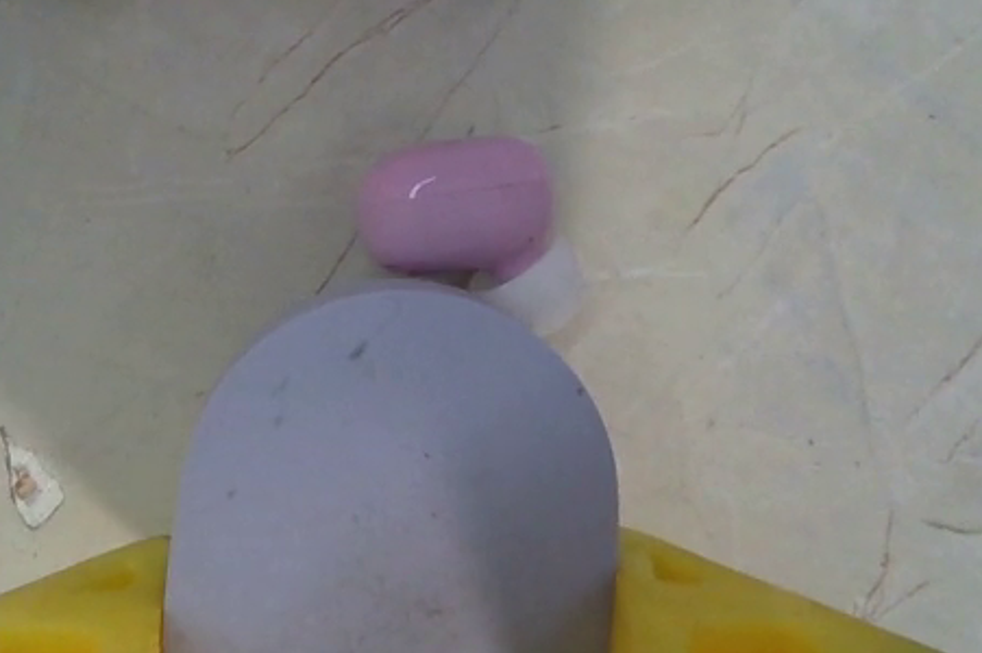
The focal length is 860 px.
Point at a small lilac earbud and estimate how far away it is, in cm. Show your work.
Position in the image: (445, 205)
Opposite edges: (372, 168), (571, 253)
Apparent span = √((571 − 372)² + (253 − 168)²) = 216 px
Actual span ≈ 2.4 cm
Depth = focal length × actual span / apparent span = 860 × 2.4 / 216 = 9.6 cm
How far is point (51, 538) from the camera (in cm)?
9.7
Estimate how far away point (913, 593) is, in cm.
10.7
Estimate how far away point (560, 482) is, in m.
0.072
